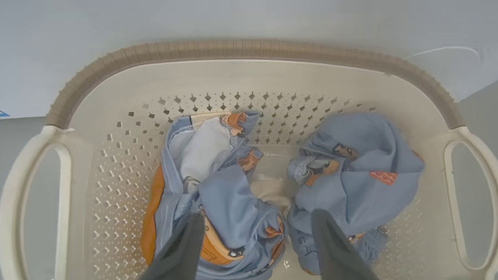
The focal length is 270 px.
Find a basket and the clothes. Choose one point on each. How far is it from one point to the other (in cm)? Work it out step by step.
Basket: pixel (254, 49), depth ≈ 18.6 cm
Clothes: pixel (354, 182), depth ≈ 20.2 cm
Difference in the image plane ≈ 11.7 cm
Depth difference = 20.2 − 18.6 = 1.6 cm
Total distance = √(difference in the image plane² + depth difference²) = √(11.7² + 1.6²) = 11.8 cm
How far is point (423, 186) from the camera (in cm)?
22.3
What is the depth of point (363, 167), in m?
0.203
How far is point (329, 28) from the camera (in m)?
0.181
